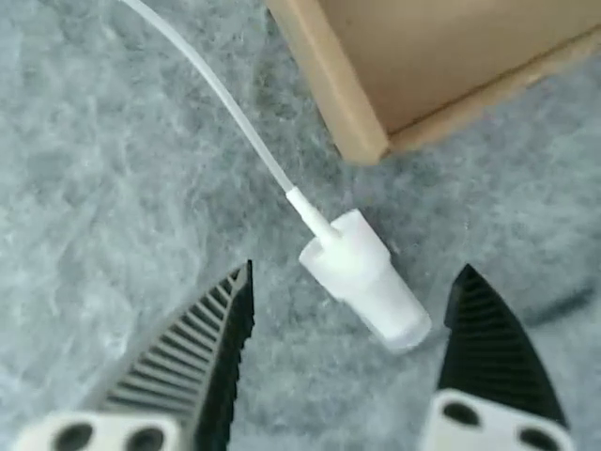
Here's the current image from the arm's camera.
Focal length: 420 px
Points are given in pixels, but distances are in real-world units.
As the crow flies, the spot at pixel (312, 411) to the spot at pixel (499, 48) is 5.3 inches.
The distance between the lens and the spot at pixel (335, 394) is 5.8 inches.
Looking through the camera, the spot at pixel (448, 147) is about 5.5 inches away.
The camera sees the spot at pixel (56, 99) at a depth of 5.7 inches.
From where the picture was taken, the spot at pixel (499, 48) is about 5.3 inches away.
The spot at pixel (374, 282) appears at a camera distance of 5.1 inches.
